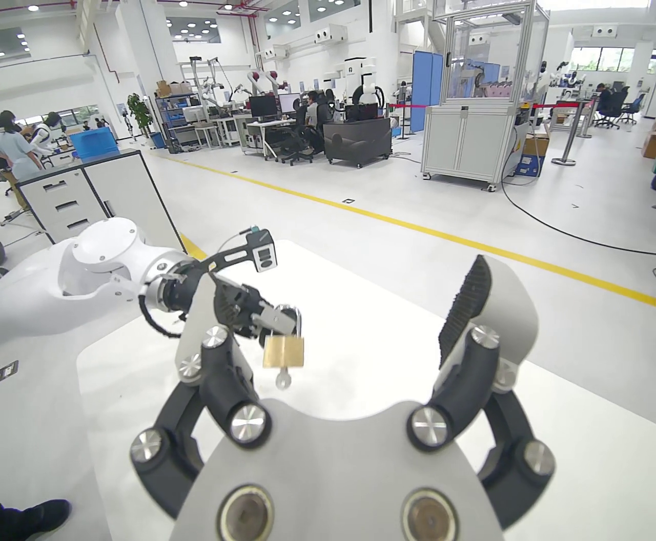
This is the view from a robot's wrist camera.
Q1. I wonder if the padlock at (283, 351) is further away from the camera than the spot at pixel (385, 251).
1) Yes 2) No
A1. 2

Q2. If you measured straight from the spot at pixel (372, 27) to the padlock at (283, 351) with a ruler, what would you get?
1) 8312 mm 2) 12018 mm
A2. 1

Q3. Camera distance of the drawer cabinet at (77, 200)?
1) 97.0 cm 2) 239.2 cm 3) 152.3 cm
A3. 3

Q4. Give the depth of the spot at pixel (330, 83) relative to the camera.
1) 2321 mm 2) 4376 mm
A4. 2

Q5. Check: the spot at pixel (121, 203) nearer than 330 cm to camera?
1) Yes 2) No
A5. 1

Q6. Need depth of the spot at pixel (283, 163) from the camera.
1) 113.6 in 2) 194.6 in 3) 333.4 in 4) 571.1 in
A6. 2

